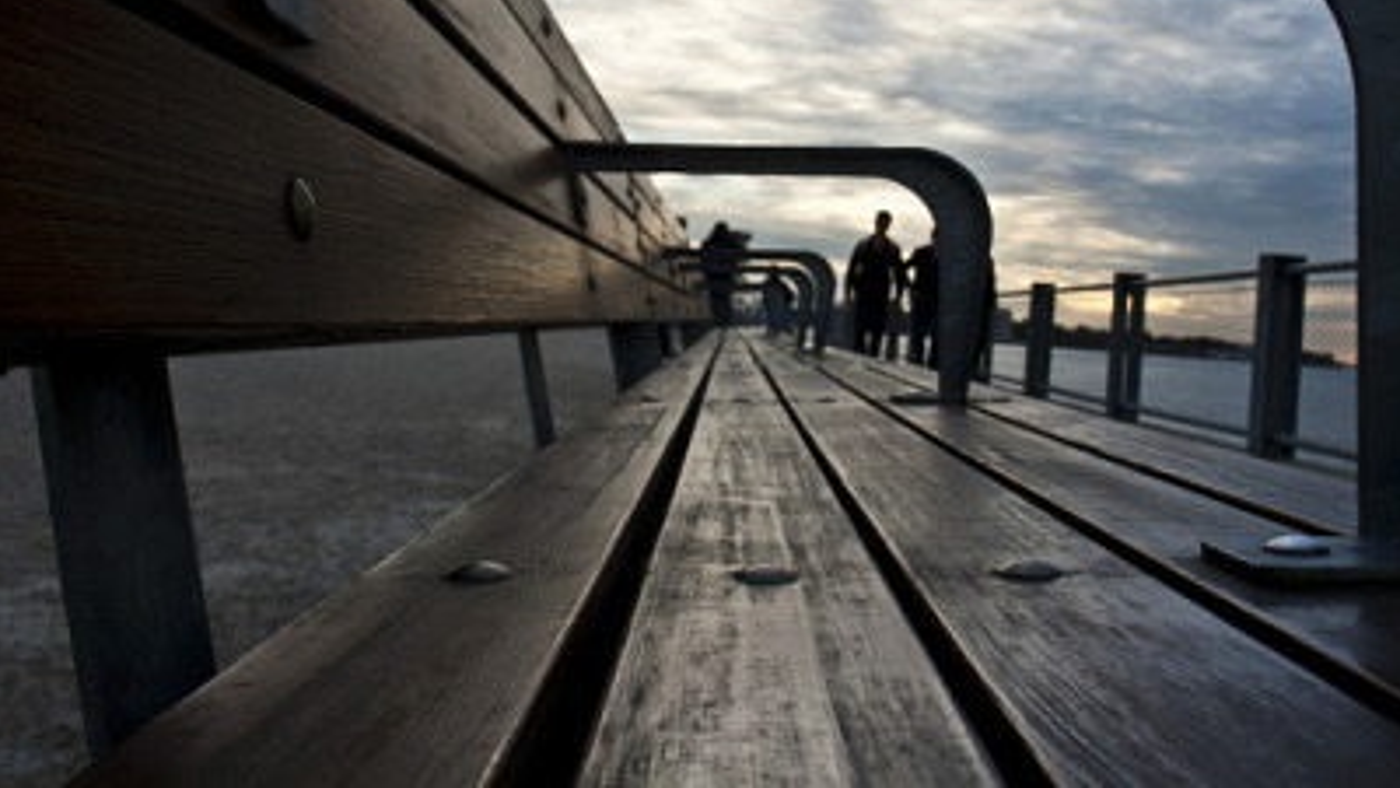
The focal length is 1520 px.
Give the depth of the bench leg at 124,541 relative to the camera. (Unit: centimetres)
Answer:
~44.9 centimetres
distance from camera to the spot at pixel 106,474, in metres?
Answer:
~0.448 metres
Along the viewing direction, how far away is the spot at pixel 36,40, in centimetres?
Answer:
~37.4 centimetres
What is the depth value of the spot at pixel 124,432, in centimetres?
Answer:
~45.7 centimetres
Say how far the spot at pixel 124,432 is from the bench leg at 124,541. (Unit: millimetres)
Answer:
~32 millimetres
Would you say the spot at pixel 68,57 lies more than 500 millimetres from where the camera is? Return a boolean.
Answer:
false
